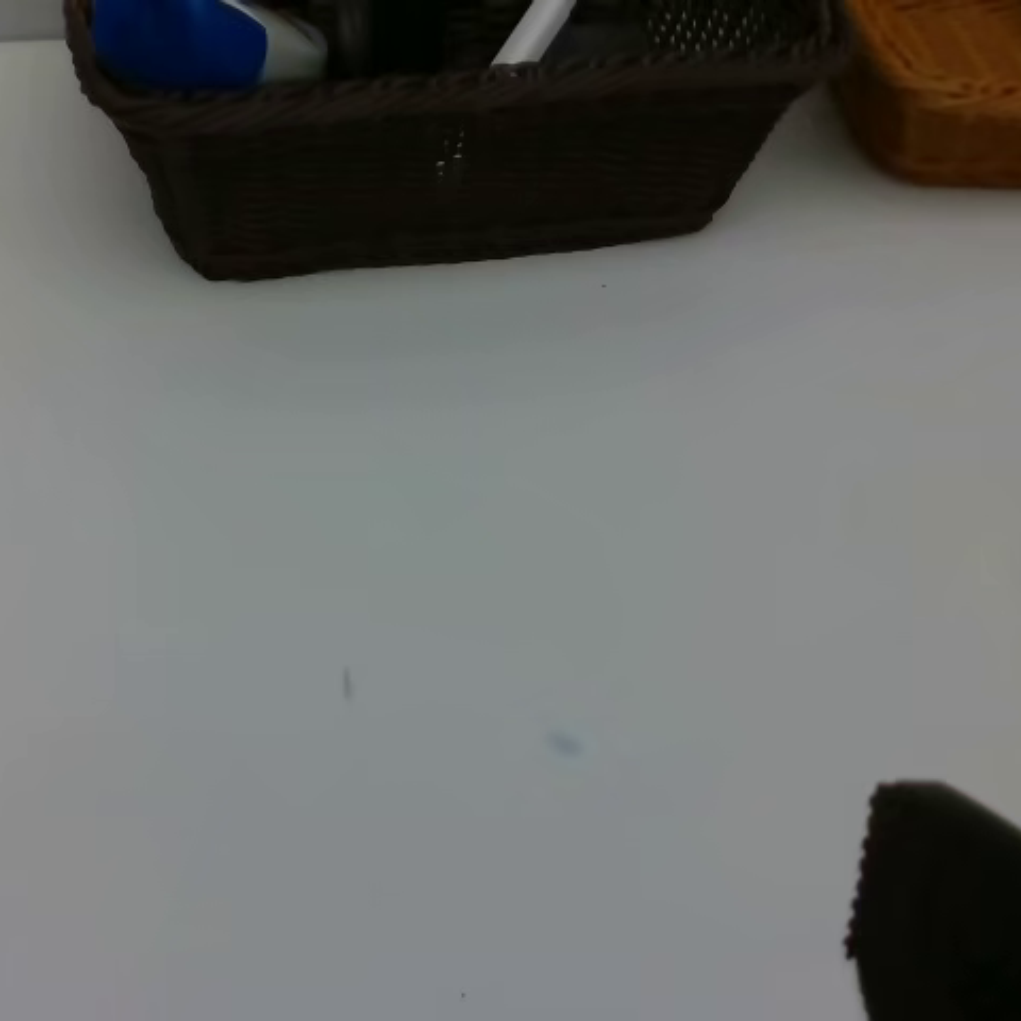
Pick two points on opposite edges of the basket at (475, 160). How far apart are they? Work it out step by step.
Physical size ≈ 25.1 cm
Edge pixels: (126, 139), (764, 139)
Apparent size = 764 - 126 = 638 px
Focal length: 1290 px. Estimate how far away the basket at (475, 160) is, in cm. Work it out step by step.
Distance = focal length * physical size / apparent size = 1290 * 25.1 / 638 = 50.8 cm
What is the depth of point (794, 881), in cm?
38.6
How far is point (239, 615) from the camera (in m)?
0.434
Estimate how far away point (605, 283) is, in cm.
54.5
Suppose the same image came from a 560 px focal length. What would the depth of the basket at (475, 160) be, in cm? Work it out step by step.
Distance = focal length * physical size / apparent size = 560 * 25.1 / 638 = 22.0 cm
